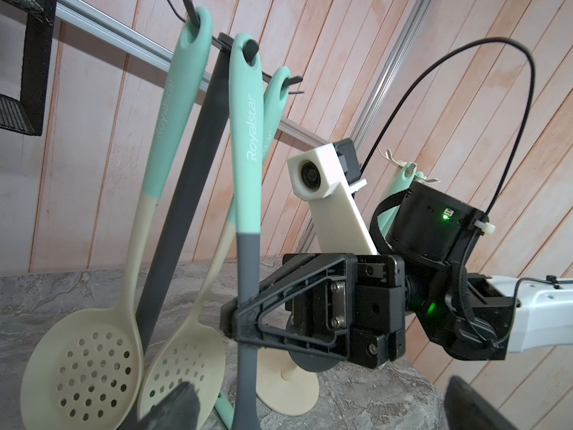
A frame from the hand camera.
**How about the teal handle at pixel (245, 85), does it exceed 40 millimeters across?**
no

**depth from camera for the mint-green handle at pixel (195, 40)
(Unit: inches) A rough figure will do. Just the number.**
6

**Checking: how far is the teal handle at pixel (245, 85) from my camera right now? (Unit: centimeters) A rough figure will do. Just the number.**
14

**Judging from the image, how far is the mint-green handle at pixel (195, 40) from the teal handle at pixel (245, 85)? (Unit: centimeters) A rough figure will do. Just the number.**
4

